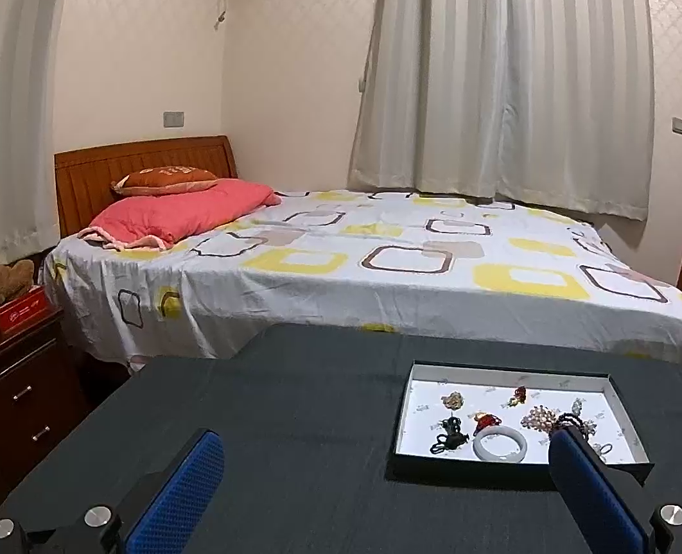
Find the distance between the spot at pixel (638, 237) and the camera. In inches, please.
70.8
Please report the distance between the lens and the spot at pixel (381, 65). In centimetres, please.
191.7
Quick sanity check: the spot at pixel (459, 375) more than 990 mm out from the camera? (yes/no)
No.
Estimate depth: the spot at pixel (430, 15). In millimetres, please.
1726
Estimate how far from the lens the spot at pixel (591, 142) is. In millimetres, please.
1681
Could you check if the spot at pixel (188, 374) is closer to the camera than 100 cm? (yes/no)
Yes.
